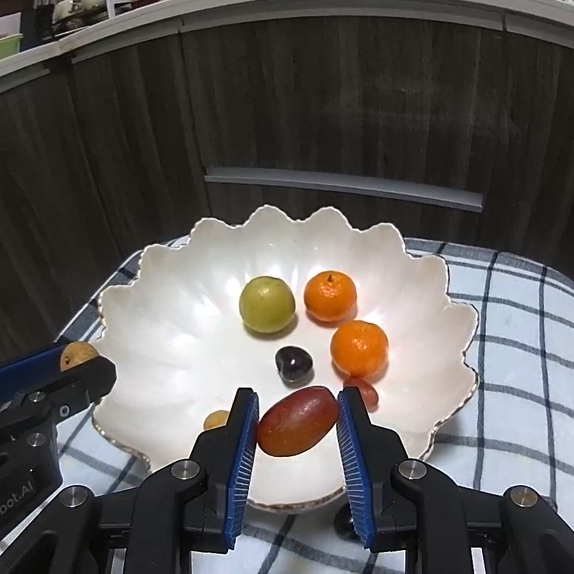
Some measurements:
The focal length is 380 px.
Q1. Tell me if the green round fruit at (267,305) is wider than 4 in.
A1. No

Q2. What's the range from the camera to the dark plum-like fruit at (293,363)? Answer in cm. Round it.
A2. 28 cm

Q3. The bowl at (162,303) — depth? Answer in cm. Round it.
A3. 32 cm

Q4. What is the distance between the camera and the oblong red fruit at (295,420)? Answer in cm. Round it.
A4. 11 cm

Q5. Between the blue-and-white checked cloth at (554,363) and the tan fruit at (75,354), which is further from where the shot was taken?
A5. The blue-and-white checked cloth

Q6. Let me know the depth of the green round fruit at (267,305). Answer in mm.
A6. 306 mm

